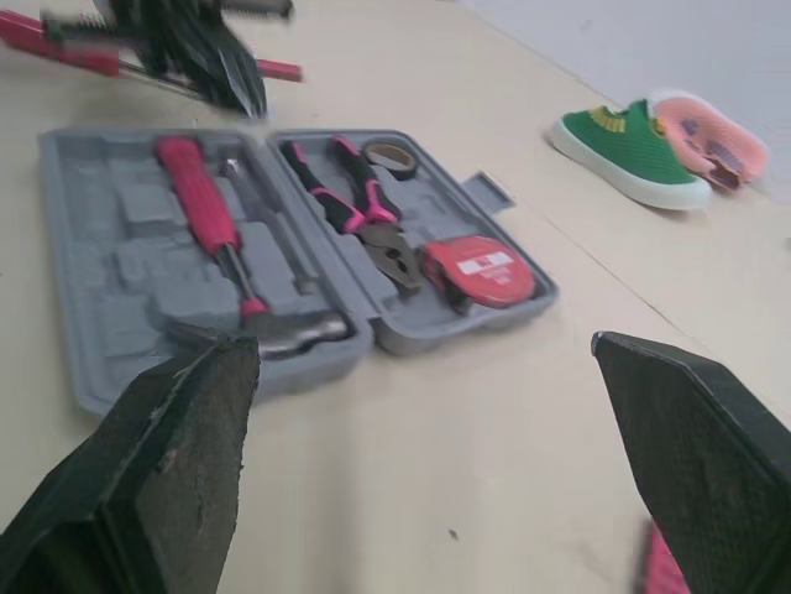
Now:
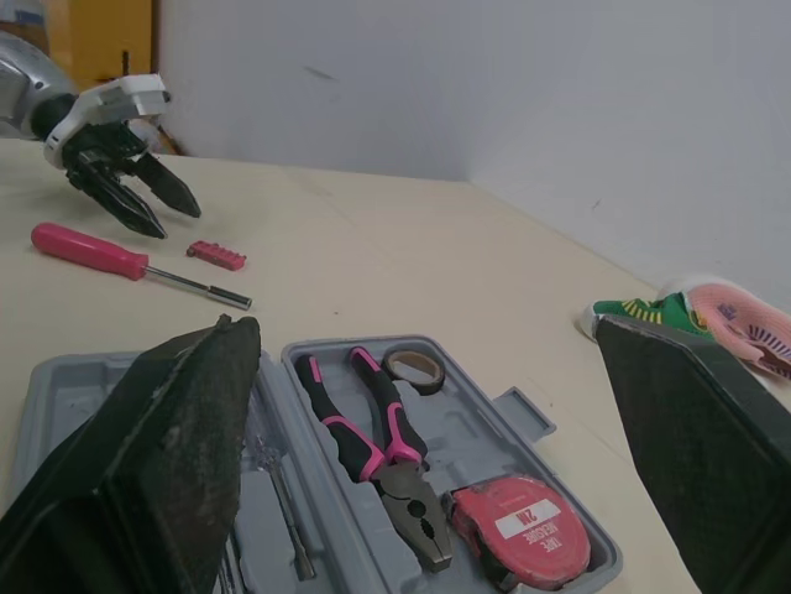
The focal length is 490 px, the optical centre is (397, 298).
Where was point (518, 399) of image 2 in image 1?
[483, 181]
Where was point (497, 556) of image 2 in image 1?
[458, 285]
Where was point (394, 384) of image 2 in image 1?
[372, 167]
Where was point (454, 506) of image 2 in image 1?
[424, 254]
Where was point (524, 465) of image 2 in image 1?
[484, 232]
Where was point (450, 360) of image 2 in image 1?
[423, 152]
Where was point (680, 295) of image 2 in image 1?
[644, 101]
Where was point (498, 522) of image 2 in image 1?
[460, 264]
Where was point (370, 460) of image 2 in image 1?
[352, 219]
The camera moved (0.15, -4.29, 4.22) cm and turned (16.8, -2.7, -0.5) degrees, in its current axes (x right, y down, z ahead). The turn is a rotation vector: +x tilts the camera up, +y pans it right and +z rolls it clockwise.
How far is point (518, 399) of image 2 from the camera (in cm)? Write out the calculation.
Same point in image 1: (483, 181)
Lens distortion: small
Corrected for the turn = (483, 181) rotated by (-16.8, 2.7, 0.5) degrees = (505, 327)
Shift in y = 327 - 399 = -72 px
Pixels from centre = 327 - 298 = 29 px
Depth = (focal length * move down - pixels from centre * move ahead) / shift = (490 * (-4.29) - 29 * 4.22) / (-72) = (-2102.1 - 122.38) / (-72) = -2224.48 / (-72) = 30.9 cm
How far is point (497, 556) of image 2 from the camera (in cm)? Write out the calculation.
Same point in image 1: (458, 285)
Lens distortion: small
Corrected for the turn = (458, 285) rotated by (-16.8, 2.7, 0.5) degrees = (484, 433)
Shift in y = 433 - 556 = -123 px
Pixels from centre = 433 - 298 = 135 px
Depth = (focal length * move down - pixels from centre * move ahead) / shift = (490 * (-4.29) - 135 * 4.22) / (-123) = (-2102.1 - 569.7) / (-123) = -2671.8 / (-123) = 21.7 cm
